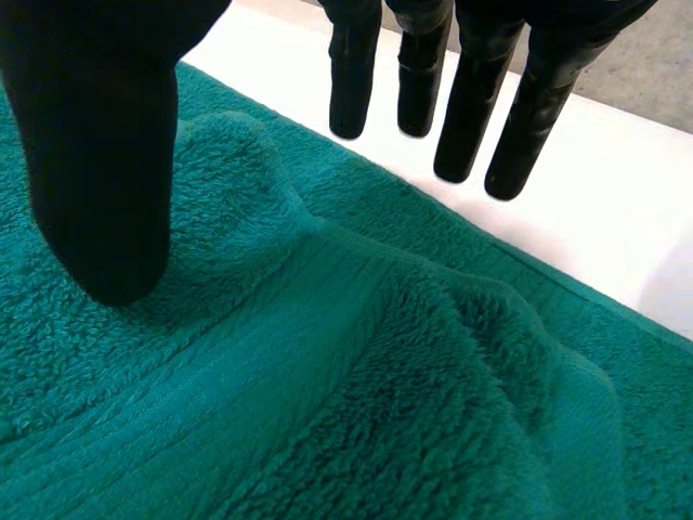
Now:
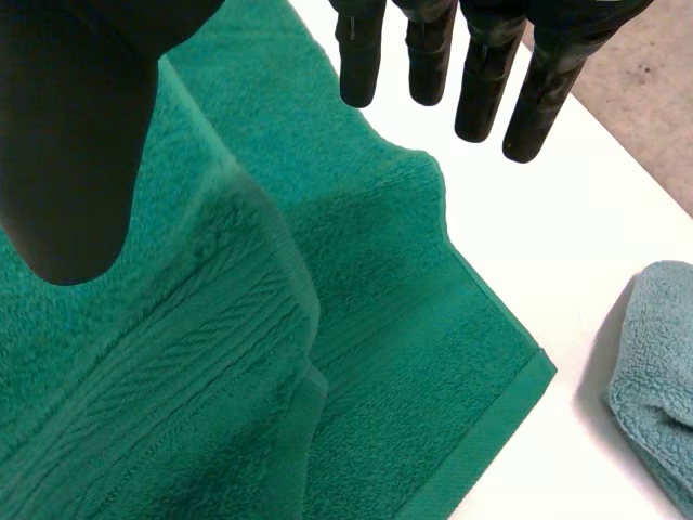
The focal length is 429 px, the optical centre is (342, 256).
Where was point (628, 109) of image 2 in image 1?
[616, 72]
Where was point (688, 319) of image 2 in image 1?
out of view
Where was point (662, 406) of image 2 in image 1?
out of view
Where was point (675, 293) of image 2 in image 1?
out of view
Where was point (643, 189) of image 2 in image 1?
[689, 146]
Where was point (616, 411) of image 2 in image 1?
out of view
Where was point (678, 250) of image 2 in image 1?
out of view
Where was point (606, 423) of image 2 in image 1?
out of view
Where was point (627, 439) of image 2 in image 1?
out of view
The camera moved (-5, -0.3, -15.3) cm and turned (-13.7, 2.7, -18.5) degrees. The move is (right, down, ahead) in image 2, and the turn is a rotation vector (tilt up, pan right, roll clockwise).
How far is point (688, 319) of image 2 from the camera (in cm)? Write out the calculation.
Match in image 1: out of view, so can't triangulate
Depth by eye ≈ 26.3 cm
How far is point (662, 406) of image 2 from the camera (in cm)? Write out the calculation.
Match in image 1: out of view, so can't triangulate
Depth by eye ≈ 21.6 cm
